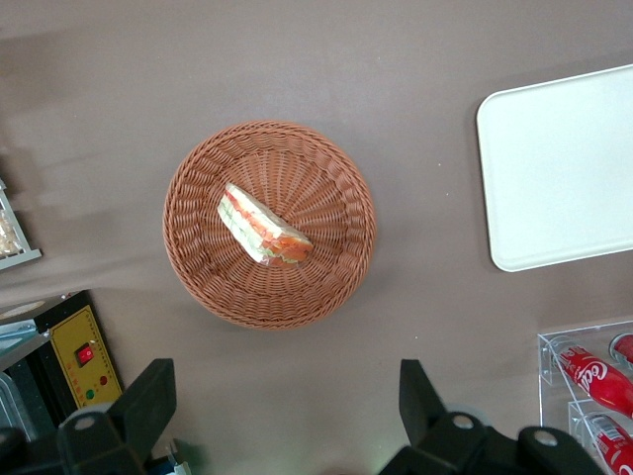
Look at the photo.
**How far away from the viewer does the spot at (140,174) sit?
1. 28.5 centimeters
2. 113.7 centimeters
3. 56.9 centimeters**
3.

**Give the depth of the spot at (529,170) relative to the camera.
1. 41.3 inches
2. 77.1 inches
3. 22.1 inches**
3.

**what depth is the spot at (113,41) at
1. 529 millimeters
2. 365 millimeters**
1.

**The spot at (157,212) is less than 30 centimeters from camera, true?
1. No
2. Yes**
1.

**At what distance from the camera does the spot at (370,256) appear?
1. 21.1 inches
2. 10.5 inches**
1.

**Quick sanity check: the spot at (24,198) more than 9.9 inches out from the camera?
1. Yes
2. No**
1.

